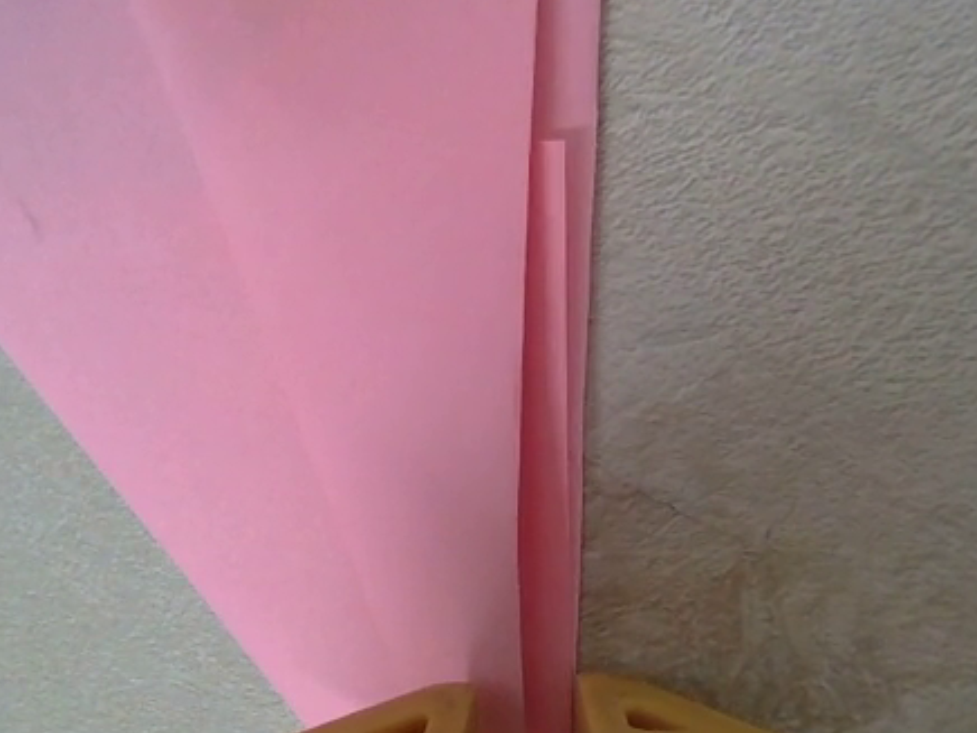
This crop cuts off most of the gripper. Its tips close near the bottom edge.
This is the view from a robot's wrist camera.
Question: By how much, and which way, is the paper at pixel (238, 135) off to the side of the gripper?
Answer: Left 1.2 inches.

Question: How far above or below the gripper's pointing line does the paper at pixel (238, 135) sit in the in-hand camera?
Answer: Up 2.2 inches.

